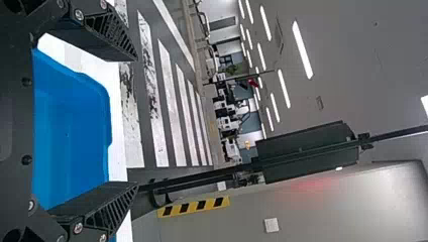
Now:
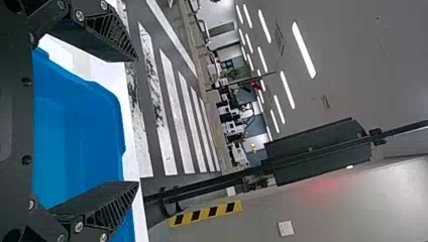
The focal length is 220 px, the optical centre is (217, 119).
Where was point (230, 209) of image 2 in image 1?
[218, 203]
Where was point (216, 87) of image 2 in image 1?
[213, 81]
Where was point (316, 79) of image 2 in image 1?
[312, 80]
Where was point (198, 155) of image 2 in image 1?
[191, 149]
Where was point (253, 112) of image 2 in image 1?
[249, 109]
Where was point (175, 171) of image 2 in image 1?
[166, 163]
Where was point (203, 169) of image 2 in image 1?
[195, 163]
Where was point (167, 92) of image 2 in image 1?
[163, 83]
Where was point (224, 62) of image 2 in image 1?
[223, 56]
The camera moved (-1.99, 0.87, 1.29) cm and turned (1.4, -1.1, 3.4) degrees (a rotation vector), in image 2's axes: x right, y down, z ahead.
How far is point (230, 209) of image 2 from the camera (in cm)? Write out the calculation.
Same point in image 1: (218, 203)
Lens distortion: small
With the camera's turn undone = (218, 203) rotated by (-1.4, 1.1, -3.4) degrees = (227, 209)
Shift in x = 227 − 230 = -3 px, too small to triangulate
Depth ≈ 227.3 cm
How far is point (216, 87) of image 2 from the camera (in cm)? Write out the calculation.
Same point in image 1: (213, 81)
Lens distortion: small
With the camera's turn undone = (213, 81) rotated by (-1.4, 1.1, -3.4) degrees = (215, 87)
Shift in x = 215 − 216 = -1 px, too small to triangulate
Depth ≈ 805.7 cm
